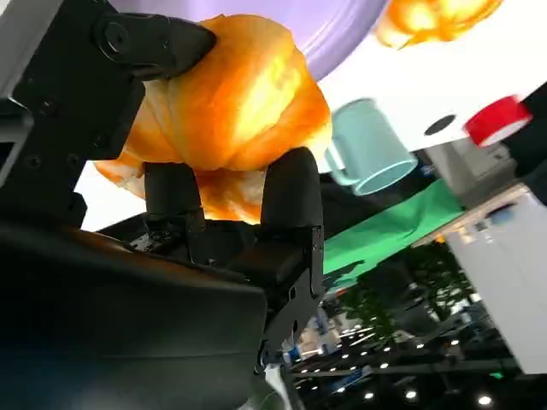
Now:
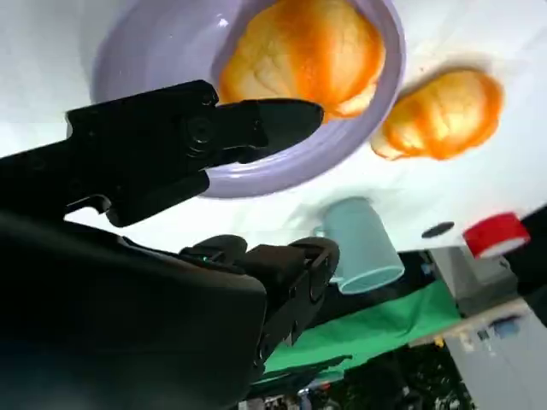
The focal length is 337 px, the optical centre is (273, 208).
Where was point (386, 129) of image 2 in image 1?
[393, 13]
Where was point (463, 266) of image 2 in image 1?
[459, 161]
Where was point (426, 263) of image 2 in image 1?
[425, 165]
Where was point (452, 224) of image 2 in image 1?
[454, 116]
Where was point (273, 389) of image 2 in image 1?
hidden
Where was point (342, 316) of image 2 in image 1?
[351, 225]
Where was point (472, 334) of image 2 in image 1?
[470, 227]
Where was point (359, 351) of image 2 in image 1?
[370, 255]
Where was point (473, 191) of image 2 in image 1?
[476, 76]
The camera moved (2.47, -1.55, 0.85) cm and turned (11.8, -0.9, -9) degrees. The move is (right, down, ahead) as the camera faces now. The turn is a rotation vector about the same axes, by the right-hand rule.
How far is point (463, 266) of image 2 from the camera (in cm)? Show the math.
Match in image 1: (459, 161)
Lens distortion: small
Without the rotation = (459, 161) rotated by (-11.8, 0.9, 9) degrees = (466, 261)
Shift in y = 261 − 266 = -5 px, too small to triangulate
Estimated depth ≈ 190.2 cm
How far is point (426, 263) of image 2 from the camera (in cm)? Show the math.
Match in image 1: (425, 165)
Lens distortion: small
Without the rotation = (425, 165) rotated by (-11.8, 0.9, 9) degrees = (431, 259)
Shift in x = 431 − 426 = 5 px, too small to triangulate
Estimated depth ≈ 104.1 cm
